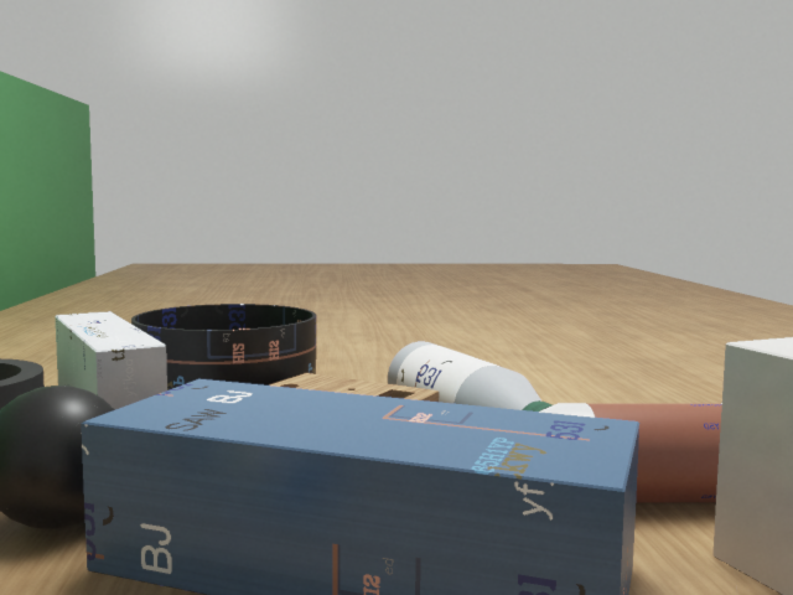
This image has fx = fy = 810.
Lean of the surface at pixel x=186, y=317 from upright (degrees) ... 0 degrees
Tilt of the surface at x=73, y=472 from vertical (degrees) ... 1 degree
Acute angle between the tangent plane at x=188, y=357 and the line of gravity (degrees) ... 0 degrees
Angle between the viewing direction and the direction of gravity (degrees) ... 83 degrees
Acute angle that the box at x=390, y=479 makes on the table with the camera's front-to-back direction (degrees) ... 70 degrees
